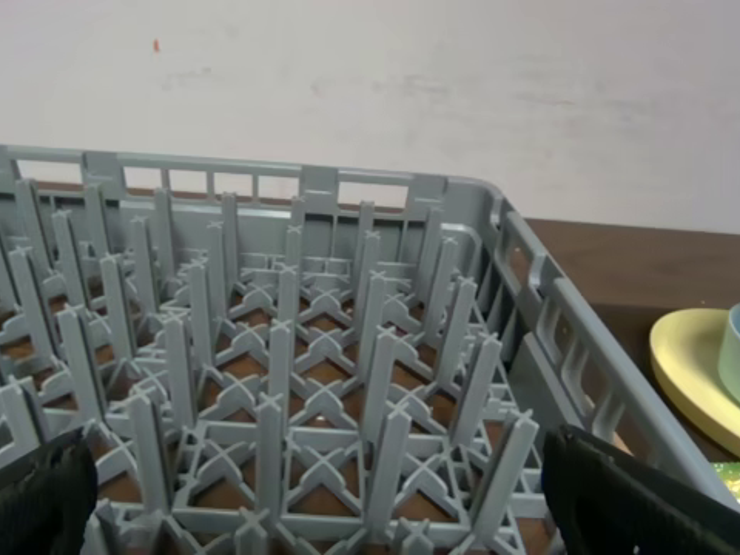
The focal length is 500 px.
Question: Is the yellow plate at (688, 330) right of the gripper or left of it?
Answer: right

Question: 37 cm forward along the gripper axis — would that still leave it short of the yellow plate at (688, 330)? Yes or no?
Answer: no

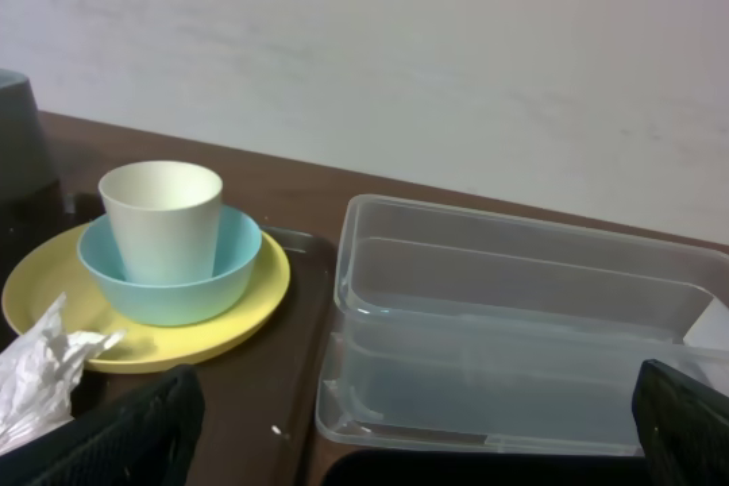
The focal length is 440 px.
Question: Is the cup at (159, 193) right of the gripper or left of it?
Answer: left

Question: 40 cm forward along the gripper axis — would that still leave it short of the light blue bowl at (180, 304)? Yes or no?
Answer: no

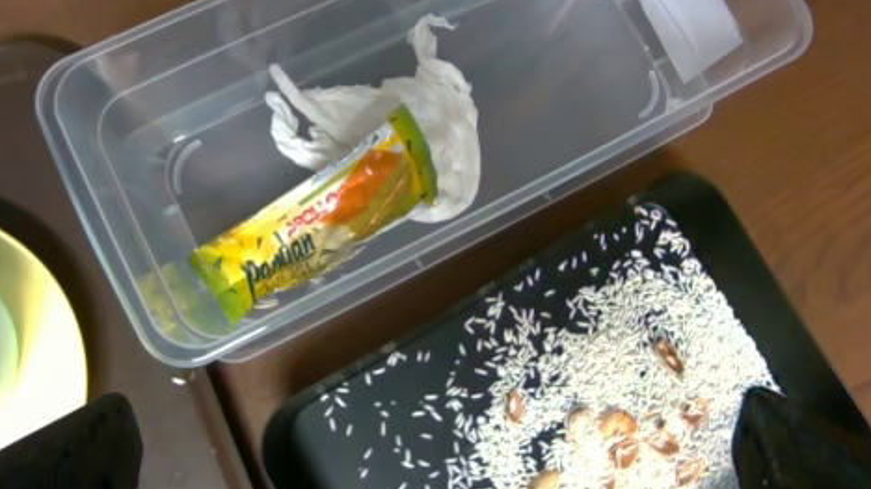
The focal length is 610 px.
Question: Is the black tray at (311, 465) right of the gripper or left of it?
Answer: left

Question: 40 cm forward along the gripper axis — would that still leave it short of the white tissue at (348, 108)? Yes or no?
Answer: no

